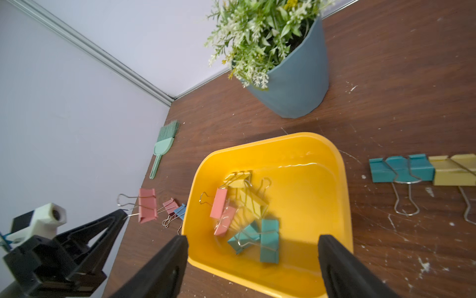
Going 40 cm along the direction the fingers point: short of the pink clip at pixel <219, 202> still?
No.
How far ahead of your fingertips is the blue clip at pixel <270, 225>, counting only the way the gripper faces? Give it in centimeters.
Approximately 11.1 cm.
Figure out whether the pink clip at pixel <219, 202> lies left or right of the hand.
Left.
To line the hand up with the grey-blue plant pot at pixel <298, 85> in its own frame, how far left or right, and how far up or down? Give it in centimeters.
Right 6.8 cm / up 6.1 cm.
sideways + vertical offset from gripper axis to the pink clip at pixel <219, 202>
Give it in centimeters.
Left 5.2 cm / down 13.2 cm.
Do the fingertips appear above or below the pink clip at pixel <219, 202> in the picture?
Below.
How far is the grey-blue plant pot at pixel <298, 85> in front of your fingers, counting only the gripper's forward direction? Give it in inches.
Approximately 6.9 in.
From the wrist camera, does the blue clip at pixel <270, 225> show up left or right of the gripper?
Right.
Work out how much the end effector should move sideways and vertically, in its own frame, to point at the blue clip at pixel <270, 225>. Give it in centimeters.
Right 3.4 cm / down 11.2 cm.
